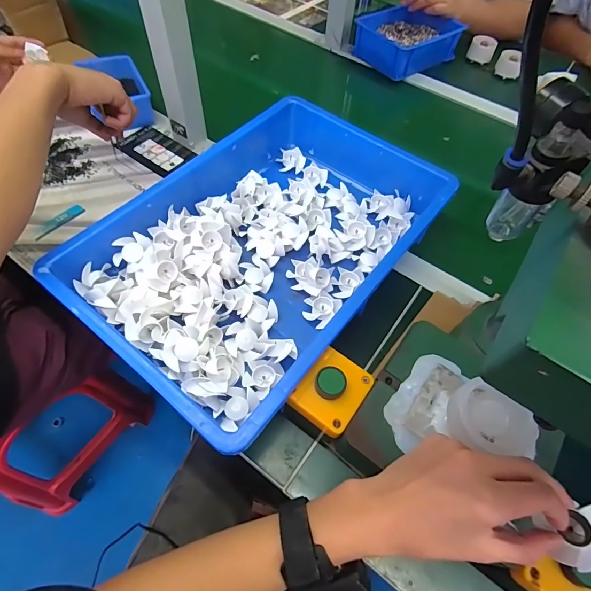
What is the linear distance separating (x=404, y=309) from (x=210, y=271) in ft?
0.806

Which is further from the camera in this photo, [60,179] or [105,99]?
[60,179]

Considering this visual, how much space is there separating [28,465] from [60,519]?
0.176 metres

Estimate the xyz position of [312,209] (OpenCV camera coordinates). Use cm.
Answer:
(2.4, -12.1, 51.8)

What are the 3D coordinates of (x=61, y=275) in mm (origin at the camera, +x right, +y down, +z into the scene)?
(-252, -22, 399)

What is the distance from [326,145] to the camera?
0.578 meters

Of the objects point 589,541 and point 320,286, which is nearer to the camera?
point 589,541

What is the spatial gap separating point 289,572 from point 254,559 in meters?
0.034

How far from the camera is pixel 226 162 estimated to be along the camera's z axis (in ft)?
1.682

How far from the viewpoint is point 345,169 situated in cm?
58.4

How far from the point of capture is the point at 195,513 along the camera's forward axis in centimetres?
52.2

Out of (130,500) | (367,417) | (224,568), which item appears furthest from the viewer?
(130,500)

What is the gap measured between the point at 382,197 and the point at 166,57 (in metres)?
0.349

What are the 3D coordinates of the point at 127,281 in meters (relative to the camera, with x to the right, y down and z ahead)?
(-0.201, -0.017, 0.443)

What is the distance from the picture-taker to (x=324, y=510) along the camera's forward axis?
28.8 cm

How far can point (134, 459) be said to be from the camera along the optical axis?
1071mm

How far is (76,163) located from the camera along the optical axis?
0.576 m

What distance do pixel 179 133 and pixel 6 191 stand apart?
1.036 ft

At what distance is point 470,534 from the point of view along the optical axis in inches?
9.72

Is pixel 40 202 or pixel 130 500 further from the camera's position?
pixel 130 500

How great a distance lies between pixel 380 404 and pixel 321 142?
416mm

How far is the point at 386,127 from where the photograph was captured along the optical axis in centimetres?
98.5

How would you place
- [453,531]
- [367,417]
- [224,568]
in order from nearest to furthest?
[453,531] → [224,568] → [367,417]
